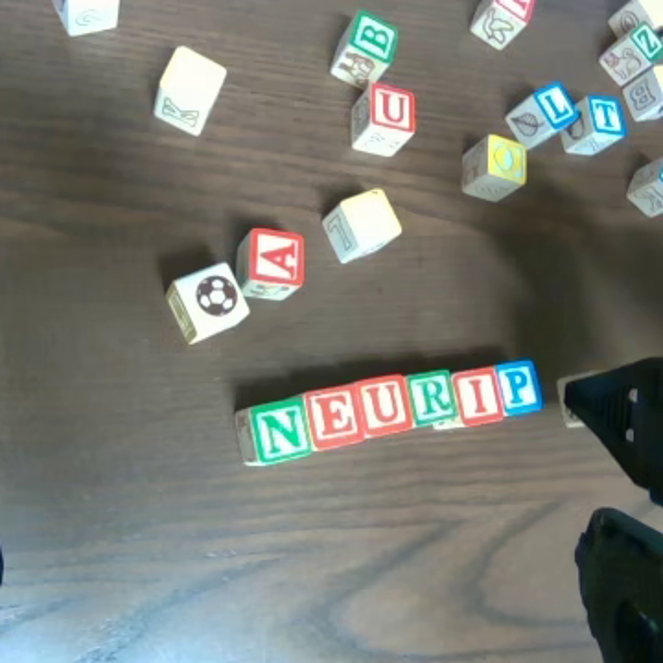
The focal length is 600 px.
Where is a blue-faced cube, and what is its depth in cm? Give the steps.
Position in the image: (597, 129)
Opposite edges: (593, 96), (593, 153)
Apparent span = 153 - 96 = 57 px
Actual span: about 4.1 cm
Distance = focal length * actual span / apparent span = 600 * 4.1 / 57 = 43.2 cm
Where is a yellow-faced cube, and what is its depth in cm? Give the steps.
Position in the image: (494, 159)
Opposite edges: (494, 135), (494, 201)
Apparent span = 201 - 135 = 66 px
Actual span: about 4.4 cm
Distance = focal length * actual span / apparent span = 600 * 4.4 / 66 = 40.0 cm
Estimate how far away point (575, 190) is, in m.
0.45
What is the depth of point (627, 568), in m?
0.08
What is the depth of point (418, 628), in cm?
33.3
